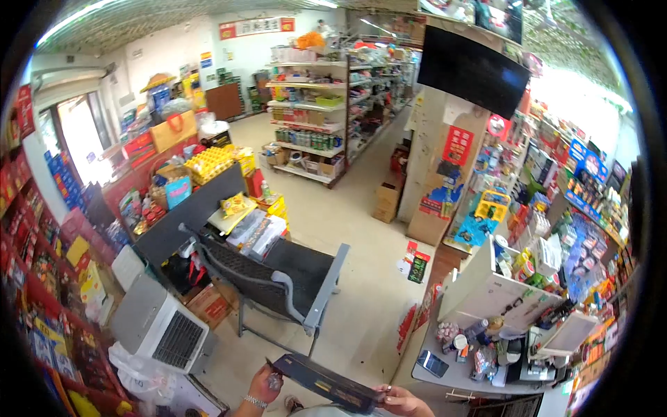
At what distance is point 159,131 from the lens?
111.8cm

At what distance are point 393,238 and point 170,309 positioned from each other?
218.0 cm

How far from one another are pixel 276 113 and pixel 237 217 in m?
1.596

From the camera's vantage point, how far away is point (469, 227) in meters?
1.639

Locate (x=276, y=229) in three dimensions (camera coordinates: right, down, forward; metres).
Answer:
(-0.322, 0.146, 1.543)

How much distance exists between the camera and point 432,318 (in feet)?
2.695

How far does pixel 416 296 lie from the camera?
1.546 meters

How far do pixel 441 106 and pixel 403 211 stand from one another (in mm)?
1145

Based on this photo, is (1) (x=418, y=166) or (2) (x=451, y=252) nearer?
(1) (x=418, y=166)

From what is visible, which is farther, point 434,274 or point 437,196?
point 434,274

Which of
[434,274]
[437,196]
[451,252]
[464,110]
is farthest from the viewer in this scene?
[451,252]

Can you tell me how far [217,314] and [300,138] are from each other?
2.066 m

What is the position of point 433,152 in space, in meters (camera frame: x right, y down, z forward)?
(0.876, -0.445, 1.456)

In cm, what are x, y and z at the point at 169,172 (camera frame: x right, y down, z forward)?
(-108.6, -26.2, 124.1)

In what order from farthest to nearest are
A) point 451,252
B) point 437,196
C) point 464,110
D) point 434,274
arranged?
point 451,252, point 434,274, point 437,196, point 464,110

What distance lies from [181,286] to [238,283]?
66.9cm

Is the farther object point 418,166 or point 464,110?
point 418,166

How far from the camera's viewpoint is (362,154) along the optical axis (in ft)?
10.666

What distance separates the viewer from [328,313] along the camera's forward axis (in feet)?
4.656

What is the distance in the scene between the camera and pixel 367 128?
334.4cm

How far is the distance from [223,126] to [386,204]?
1771 mm

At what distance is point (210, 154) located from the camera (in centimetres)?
138.3

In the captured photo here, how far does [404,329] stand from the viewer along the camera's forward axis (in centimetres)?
136.2
